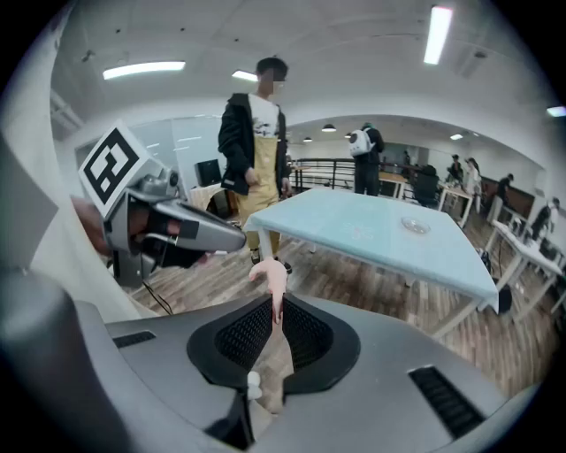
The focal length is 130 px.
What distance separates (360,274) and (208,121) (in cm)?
372.7

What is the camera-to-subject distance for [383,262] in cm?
40.0

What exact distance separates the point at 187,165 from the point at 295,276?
9.179 ft

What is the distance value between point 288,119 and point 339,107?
1409 mm

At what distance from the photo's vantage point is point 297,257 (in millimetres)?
1498

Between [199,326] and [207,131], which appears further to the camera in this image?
[207,131]

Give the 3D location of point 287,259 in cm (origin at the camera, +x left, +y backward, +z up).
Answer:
(-5.7, -146.6, -37.2)

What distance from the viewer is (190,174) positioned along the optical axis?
226.8 centimetres

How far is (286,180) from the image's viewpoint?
3.347ft

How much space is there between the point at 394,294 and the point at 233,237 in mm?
1422

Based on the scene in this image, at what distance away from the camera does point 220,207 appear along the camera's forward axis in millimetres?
2464

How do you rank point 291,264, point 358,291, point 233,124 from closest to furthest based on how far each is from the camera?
1. point 233,124
2. point 358,291
3. point 291,264

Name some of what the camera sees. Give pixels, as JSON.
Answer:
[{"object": "shrimp", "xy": [271, 281]}]

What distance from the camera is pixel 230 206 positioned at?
2492mm

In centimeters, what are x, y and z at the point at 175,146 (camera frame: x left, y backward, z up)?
(204.1, -191.6, 152.5)

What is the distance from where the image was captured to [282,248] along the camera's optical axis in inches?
65.41

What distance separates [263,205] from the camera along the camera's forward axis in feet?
3.109

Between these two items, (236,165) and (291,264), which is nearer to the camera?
(236,165)
